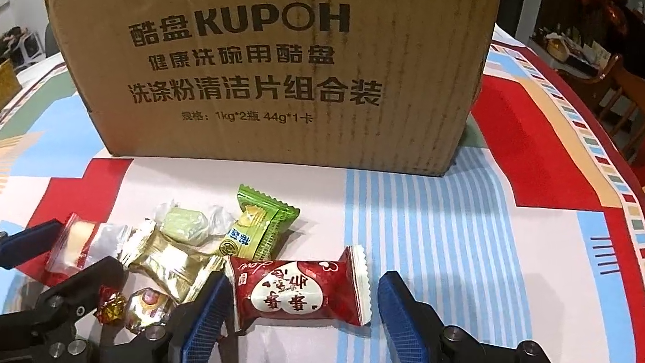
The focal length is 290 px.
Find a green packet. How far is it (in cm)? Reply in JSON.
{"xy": [251, 237], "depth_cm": 12.4}
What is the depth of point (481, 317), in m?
0.106
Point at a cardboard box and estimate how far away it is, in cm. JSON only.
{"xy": [313, 19], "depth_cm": 9.5}
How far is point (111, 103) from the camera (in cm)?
13.9
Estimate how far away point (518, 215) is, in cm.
13.7
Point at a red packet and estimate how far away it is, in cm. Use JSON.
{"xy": [274, 288], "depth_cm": 10.4}
